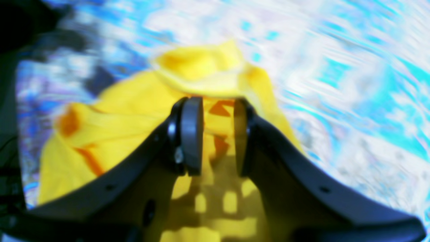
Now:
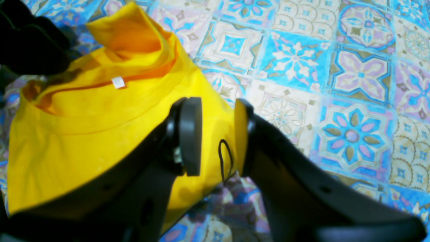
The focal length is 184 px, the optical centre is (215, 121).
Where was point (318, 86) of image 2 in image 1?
out of view
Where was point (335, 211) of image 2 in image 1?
on the gripper
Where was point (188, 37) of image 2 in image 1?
[269, 51]
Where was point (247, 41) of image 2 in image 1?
[355, 70]
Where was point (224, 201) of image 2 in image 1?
out of view
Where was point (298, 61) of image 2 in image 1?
out of view
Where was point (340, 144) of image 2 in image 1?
out of view
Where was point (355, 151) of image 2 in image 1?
out of view
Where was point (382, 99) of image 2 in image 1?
out of view
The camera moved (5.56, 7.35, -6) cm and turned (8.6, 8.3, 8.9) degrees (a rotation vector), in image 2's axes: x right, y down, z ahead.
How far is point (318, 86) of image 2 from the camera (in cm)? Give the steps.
Match in image 1: out of view, so can't triangulate
Depth ≈ 23.7 cm
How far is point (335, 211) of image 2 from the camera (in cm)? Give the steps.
Match in image 1: it moves with the camera, so can't triangulate
Depth ≈ 4.5 cm
